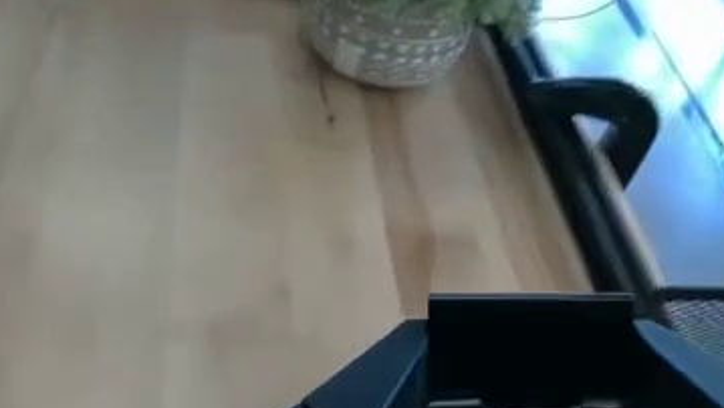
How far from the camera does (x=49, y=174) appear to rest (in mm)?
286

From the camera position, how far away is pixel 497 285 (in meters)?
0.287

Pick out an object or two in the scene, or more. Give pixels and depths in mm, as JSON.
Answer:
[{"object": "black binder clip", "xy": [533, 346], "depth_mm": 104}]

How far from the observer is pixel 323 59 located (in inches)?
14.77

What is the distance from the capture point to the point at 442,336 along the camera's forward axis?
10.6cm

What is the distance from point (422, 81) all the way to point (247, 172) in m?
0.113

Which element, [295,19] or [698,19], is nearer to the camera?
[295,19]

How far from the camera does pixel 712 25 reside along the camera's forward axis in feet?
8.493

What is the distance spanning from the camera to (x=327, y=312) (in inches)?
10.35

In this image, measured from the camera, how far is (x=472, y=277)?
28.8 centimetres

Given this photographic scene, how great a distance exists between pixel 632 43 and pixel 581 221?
2.260 meters

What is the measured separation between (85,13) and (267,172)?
0.446ft

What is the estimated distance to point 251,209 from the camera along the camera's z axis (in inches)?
11.51

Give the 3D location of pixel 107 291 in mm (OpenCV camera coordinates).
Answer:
(-90, 32, 253)

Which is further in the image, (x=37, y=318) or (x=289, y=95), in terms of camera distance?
(x=289, y=95)

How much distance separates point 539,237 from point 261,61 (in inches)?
6.80

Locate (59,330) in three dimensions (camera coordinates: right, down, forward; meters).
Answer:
(-0.101, 0.043, 0.240)
